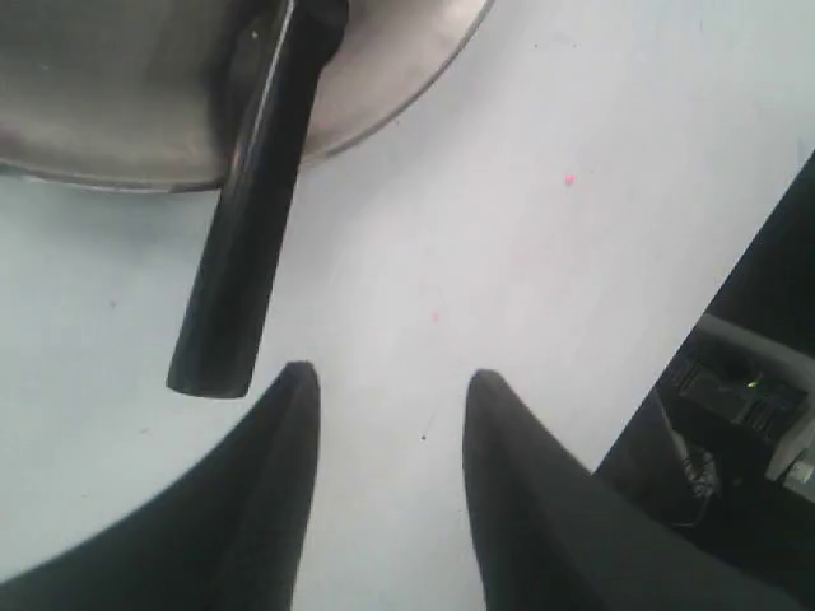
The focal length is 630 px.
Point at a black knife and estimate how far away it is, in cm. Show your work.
Position in the image: (250, 217)
Opposite edges: (222, 186), (290, 204)
Size in pixels = sqrt((290 - 222)^2 + (204 - 186)^2) = 70 px
Actual size: about 2.0 cm
Distance = focal length * actual size / size in pixels = 630 * 2.0 / 70 = 18.0 cm
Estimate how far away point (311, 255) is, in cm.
23.5
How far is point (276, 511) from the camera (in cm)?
7.5
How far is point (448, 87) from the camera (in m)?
0.26
